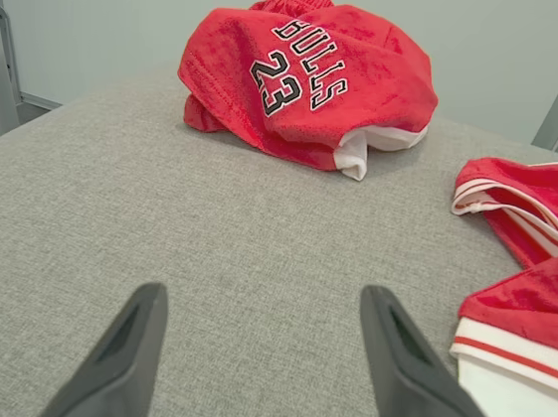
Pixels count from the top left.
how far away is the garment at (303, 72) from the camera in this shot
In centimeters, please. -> approximately 31.0 cm
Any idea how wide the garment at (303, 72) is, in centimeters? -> approximately 11.5 cm
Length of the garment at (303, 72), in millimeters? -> approximately 169 mm
